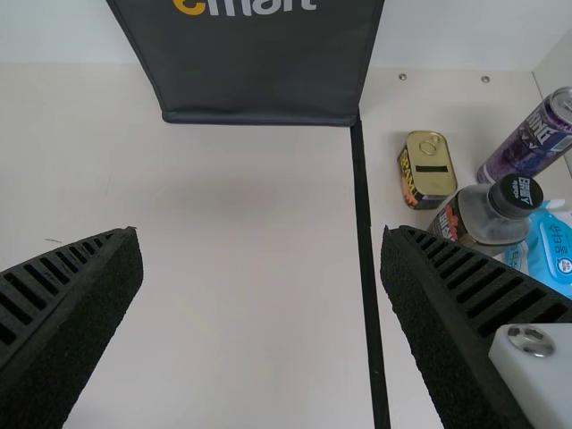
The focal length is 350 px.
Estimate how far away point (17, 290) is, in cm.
7.6
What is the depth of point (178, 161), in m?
0.514
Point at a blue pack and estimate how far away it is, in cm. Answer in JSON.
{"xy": [550, 250], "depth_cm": 37.4}
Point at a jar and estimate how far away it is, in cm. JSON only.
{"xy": [488, 214], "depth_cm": 34.3}
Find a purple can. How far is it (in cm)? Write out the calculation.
Pixel: (531, 138)
Edges: (517, 128), (554, 162)
Span in pixels = √((554 − 517)² + (162 − 128)²) = 50 px
Real span ≈ 5.8 cm
Distance = focal length × real span ÷ span in pixels = 350 × 5.8 ÷ 50 = 40.6 cm
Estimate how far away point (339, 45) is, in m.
0.417
